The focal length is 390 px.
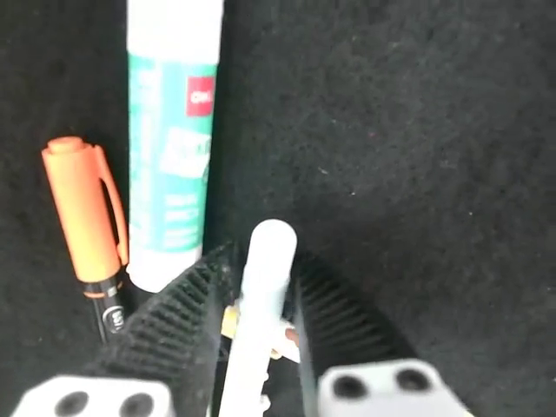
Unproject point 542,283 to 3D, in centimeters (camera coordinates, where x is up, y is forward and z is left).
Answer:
(-2.5, 12.9, -8.8)

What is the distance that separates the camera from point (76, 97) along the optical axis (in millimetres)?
108

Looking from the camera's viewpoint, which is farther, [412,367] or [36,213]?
[36,213]

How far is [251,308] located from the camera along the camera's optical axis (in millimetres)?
119

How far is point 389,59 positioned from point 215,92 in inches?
1.84

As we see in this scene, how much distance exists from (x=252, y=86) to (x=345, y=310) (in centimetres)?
6.3

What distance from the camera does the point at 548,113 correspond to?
10.7 cm

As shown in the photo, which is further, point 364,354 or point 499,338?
point 499,338

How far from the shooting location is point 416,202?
0.119 meters

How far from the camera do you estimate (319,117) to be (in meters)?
0.109

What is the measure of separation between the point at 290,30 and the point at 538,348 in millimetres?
138

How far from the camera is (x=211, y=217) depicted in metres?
0.122

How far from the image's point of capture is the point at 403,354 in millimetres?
84

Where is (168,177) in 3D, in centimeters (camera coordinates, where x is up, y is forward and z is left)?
(0.7, 9.7, 2.6)

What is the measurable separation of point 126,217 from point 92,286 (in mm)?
23

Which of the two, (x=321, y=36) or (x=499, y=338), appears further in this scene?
(x=499, y=338)

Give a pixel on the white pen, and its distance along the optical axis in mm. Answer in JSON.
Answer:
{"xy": [265, 252], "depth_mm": 112}

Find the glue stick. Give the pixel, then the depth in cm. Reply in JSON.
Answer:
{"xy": [174, 148], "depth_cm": 9.5}

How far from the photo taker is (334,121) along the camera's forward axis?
10.9 centimetres
